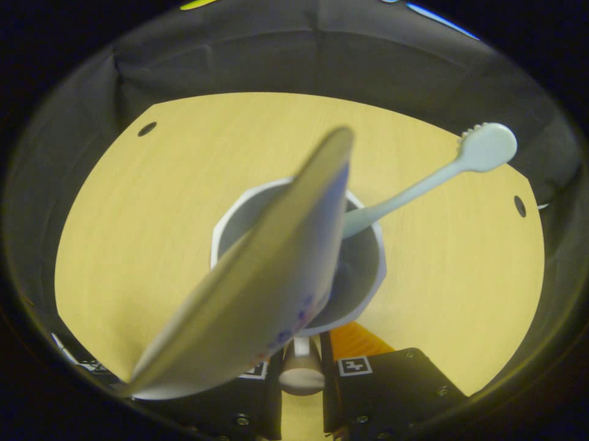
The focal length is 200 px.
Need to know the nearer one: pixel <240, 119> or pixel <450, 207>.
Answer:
pixel <450, 207>
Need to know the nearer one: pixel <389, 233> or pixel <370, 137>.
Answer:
pixel <389, 233>
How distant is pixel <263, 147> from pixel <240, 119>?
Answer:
about 3.9 inches
